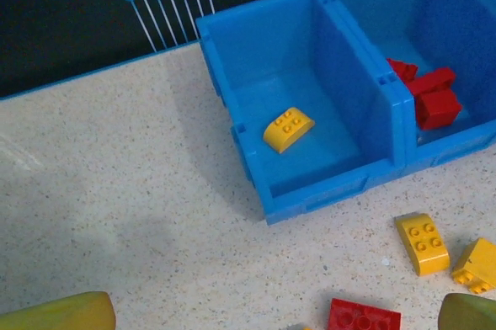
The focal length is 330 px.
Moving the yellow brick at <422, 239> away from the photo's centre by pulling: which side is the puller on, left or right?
right

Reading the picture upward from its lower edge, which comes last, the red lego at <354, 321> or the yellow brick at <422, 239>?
the yellow brick

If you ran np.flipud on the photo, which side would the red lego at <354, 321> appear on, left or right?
right

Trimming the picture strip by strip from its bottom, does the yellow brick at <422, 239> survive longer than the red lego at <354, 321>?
yes

